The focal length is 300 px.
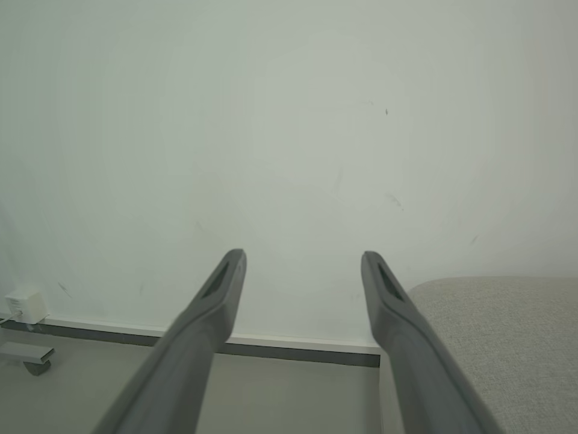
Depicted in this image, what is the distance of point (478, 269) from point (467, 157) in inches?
9.21

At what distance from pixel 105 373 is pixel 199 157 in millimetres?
626

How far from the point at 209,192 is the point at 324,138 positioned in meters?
0.27

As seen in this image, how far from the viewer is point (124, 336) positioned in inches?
33.86

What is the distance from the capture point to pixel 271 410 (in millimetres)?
627

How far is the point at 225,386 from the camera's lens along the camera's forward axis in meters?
0.70

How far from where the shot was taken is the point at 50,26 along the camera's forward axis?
0.63 metres

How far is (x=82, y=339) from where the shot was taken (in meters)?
0.90

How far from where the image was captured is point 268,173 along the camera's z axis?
61.9 cm

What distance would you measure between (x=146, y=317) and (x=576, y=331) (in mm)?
911

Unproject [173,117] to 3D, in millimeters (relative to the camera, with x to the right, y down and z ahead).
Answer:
(-234, -200, 630)

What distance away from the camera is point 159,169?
0.67 metres

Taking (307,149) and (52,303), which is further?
(52,303)

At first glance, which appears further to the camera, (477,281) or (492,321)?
(477,281)

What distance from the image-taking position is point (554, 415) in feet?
0.71

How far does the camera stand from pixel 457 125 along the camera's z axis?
1.680 feet

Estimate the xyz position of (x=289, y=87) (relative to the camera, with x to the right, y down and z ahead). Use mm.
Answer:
(2, -235, 561)

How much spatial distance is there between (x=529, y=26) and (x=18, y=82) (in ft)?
3.28

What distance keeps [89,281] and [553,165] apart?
3.621ft

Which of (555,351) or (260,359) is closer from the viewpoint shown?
(555,351)

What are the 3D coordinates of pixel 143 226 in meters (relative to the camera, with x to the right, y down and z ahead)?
(-0.347, 0.023, 0.730)

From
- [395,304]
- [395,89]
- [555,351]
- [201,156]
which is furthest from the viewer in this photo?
[201,156]

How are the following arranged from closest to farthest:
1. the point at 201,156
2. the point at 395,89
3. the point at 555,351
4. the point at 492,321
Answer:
the point at 555,351
the point at 492,321
the point at 395,89
the point at 201,156
